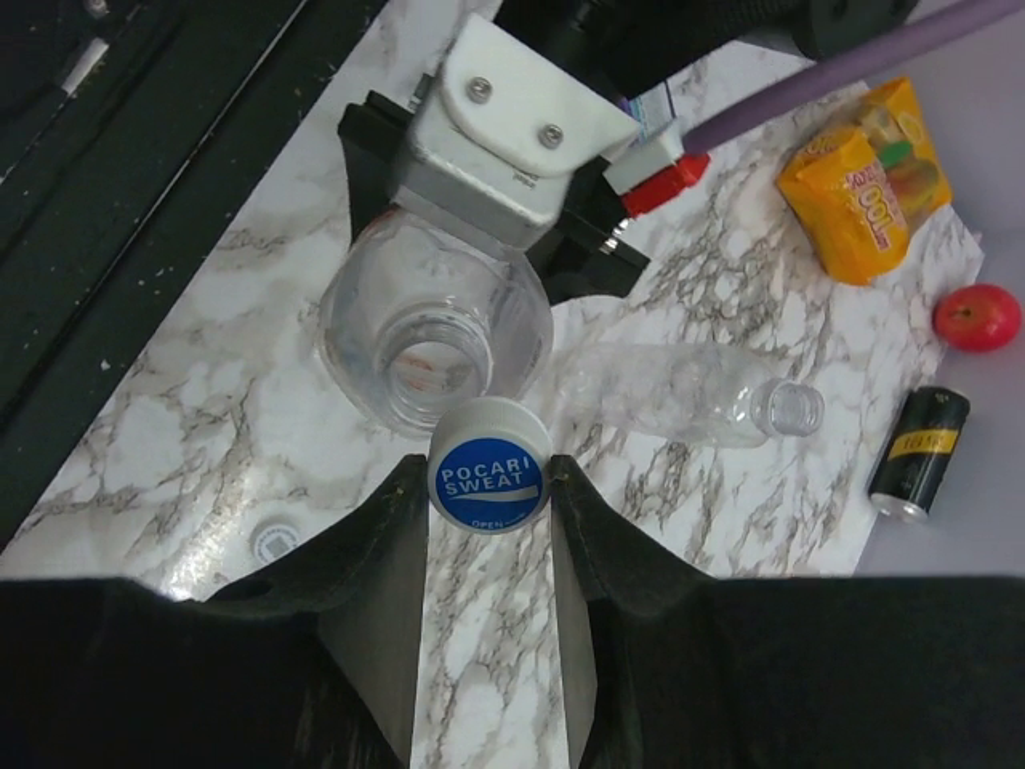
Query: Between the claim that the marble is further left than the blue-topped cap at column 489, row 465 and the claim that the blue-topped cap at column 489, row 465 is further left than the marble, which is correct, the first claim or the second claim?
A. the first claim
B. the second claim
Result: B
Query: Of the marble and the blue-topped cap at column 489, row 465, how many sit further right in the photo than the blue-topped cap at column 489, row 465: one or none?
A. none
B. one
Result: B
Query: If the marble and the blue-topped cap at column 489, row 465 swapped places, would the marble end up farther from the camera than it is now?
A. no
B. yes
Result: A
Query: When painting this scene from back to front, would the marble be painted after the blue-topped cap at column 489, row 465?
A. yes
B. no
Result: B
